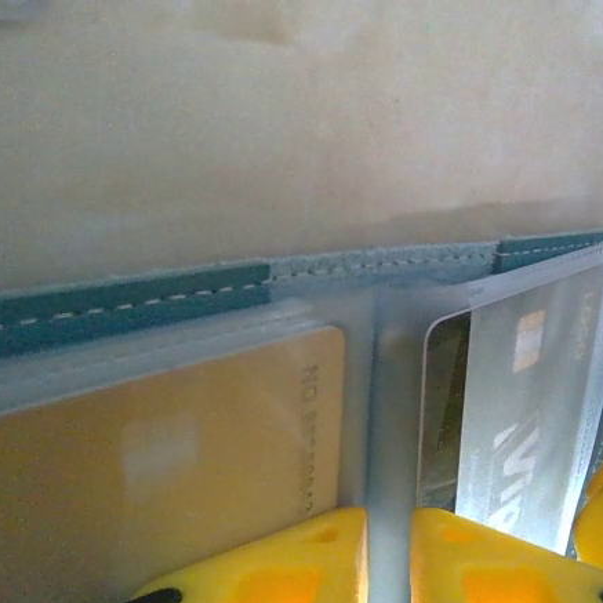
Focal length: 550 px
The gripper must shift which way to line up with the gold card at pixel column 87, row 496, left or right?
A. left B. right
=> A.
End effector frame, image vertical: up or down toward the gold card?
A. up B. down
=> A.
